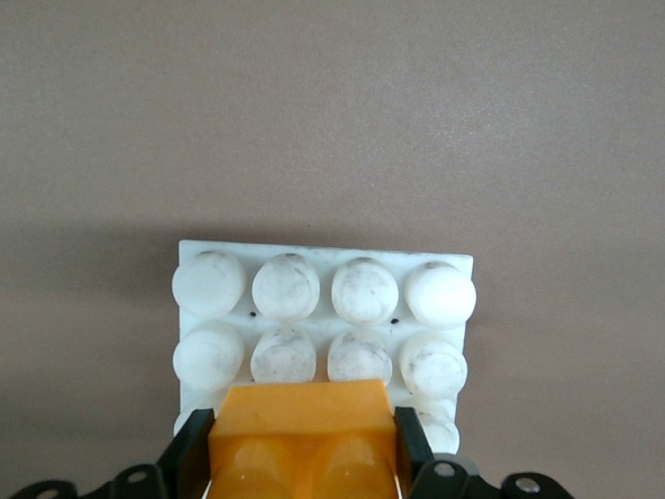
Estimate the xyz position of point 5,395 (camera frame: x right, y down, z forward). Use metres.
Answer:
(-0.161, 0.072, 0.210)

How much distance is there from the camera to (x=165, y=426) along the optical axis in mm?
217

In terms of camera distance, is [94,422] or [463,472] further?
[94,422]

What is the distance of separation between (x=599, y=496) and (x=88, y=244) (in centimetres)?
28.7

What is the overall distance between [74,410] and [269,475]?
0.474 ft

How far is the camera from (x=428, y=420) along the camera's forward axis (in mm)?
177

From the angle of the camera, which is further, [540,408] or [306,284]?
[540,408]

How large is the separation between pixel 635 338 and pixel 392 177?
143 millimetres

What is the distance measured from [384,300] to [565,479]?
0.154 meters

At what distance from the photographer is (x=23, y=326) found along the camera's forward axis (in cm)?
20.4

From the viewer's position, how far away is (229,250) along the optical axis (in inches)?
6.81

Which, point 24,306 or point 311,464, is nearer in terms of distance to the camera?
point 311,464

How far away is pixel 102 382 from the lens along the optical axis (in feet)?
0.692

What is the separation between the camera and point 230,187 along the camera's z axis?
200 millimetres

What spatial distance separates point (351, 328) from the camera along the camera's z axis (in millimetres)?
180

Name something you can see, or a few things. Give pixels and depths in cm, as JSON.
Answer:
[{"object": "yellow block", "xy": [302, 448], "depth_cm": 13.1}]

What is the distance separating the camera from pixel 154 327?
209 millimetres

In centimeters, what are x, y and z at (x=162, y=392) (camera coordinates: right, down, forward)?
(-8.5, 7.1, 21.4)
